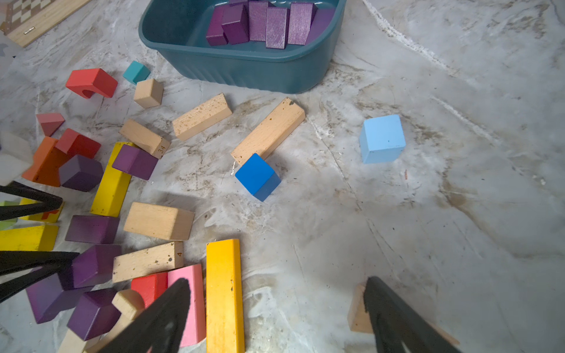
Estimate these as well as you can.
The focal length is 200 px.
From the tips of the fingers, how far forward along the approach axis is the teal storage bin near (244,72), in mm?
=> About 178 millimetres.
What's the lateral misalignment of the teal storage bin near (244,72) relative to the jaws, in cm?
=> Left: 3.9 centimetres.
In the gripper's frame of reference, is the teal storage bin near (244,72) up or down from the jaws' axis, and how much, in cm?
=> Up: 8.5 centimetres.
